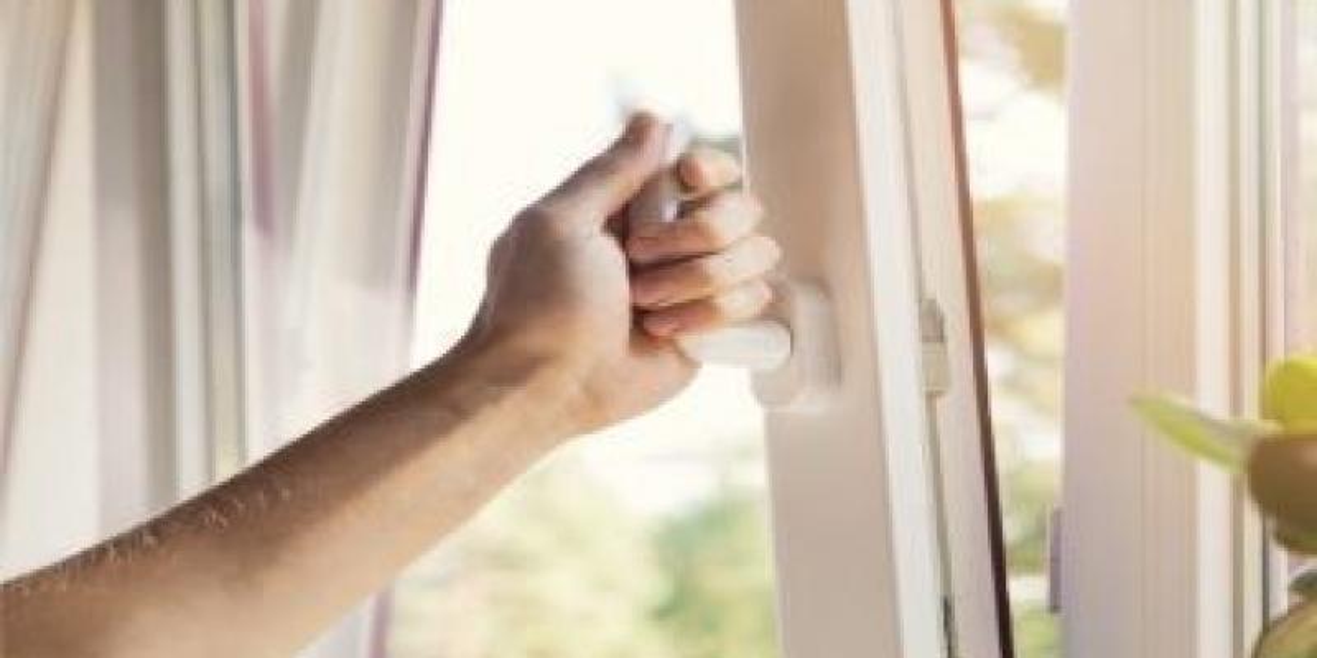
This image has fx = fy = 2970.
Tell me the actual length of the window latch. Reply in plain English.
Estimated 0.06 m.
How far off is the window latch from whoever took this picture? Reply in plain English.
Its depth is about 1.64 m.
